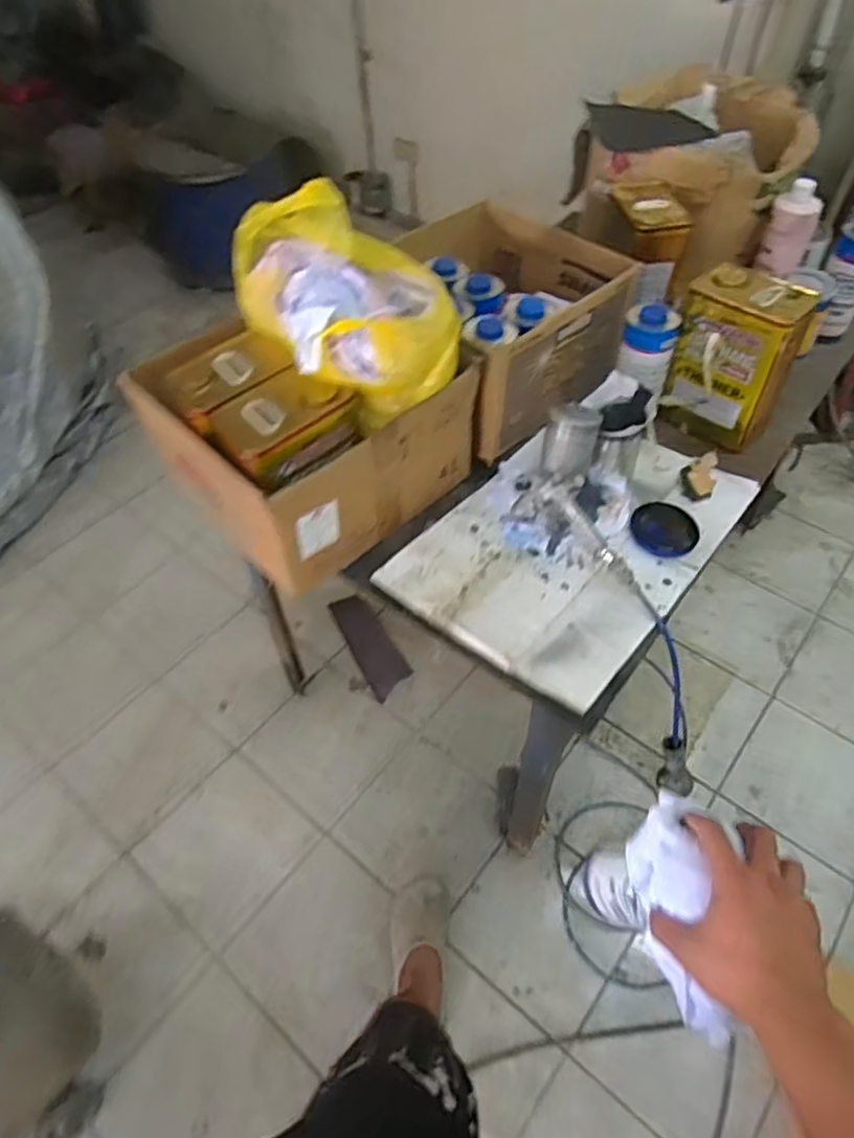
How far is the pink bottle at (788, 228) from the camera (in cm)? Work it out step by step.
Endpoints: (807, 178), (774, 276)
Physical size ≈ 19.7 cm
Size in the image = √((807 - 774)² + (276 - 178)²) = 103 px
Focal length ≈ 670 px
Depth = focal length · physical size / size in the image = 670 · 19.7 / 103 = 128.1 cm
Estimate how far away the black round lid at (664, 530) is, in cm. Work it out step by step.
Endpoints: (629, 531), (699, 531)
Physical size ≈ 10.7 cm
Size in the image = 699 - 629 = 70 px
Depth = focal length · physical size / size in the image = 670 · 10.7 / 70 = 102.4 cm
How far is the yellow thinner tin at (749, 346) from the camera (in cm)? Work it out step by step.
Endpoints: (758, 270), (697, 437)
Physical size ≈ 29.2 cm
Size in the image = √((758 - 697)² + (437 - 270)²) = 178 px
Depth = focal length · physical size / size in the image = 670 · 29.2 / 178 = 109.9 cm
